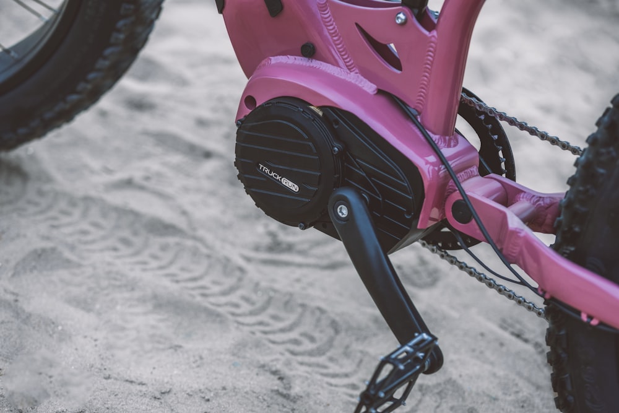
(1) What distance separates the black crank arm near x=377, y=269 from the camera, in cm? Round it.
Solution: 91 cm
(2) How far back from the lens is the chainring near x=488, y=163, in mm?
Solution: 999 mm
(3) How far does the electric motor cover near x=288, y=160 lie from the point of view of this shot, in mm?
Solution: 971 mm
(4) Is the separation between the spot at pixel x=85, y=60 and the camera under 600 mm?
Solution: no
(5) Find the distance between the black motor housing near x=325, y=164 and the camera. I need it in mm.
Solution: 946 mm
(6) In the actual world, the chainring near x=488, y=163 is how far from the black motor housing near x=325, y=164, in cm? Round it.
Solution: 17 cm
